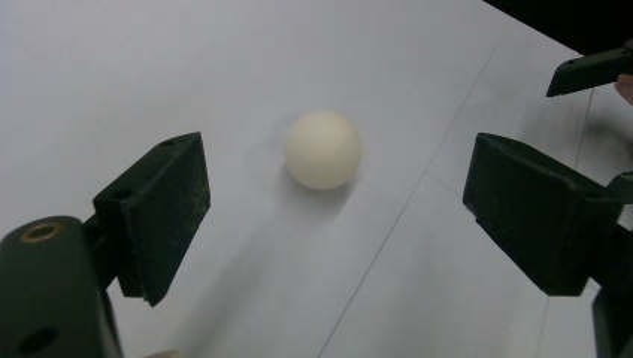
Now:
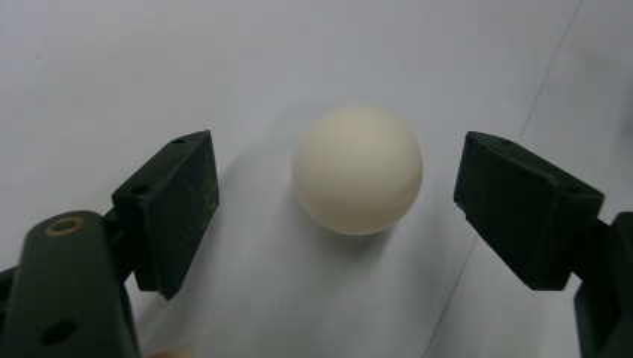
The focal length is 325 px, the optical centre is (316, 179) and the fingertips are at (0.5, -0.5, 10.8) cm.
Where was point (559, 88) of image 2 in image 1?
[474, 109]
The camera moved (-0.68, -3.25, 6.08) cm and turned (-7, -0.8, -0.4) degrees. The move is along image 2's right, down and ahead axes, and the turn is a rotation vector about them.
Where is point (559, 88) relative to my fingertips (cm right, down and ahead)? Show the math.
In image 1: (474, 109)
Lens distortion: small
Without the rotation = (474, 109) rotated by (7, 0.8, 0.4) degrees = (486, 67)
Parallax in x = 486 - 559 = -73 px
Pixels from centre = 486 - 316 = 170 px
Depth = (focal length × move right - pixels from centre × move ahead) / parallax = (325 × (-0.68) - 170 × 6.08) / (-73) = (-221 - 1033.6) / (-73) = -1254.6 / (-73) = 17.2 cm
Right of the camera = (x - centre x) × depth / focal length = (559 - 316) × 17.2 / 325 = 12.9 cm
Down from the camera = (y - centre y) × depth / focal length = (88 - 179) × 17.2 / 325 = -4.8 cm
Offset = (right, down, depth) - fingertips = (12.9, -4.8, 17.2) - (0.5, -0.5, 10.8) = (12.4, -4.3, 6.4) cm
If I closed now, would that point be between the fingertips? no
